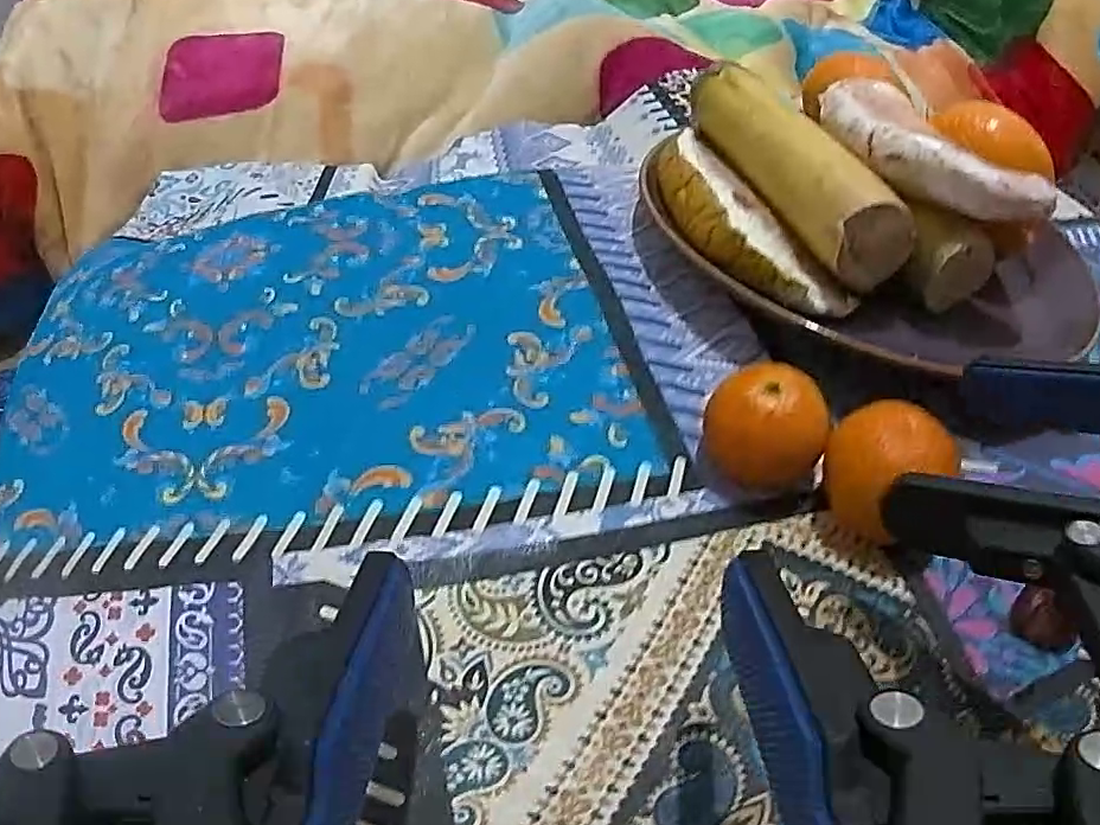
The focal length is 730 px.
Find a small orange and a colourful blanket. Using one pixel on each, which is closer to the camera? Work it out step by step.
Small orange: at (768, 419), depth: about 17.4 cm
Colourful blanket: at (366, 33), depth: about 46.7 cm
Depths: 17.4 < 46.7
Closer: small orange
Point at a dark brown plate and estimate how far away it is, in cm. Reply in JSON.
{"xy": [1038, 307], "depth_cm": 24.4}
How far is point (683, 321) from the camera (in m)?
0.23
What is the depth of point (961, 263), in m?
0.22
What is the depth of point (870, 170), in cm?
22.8
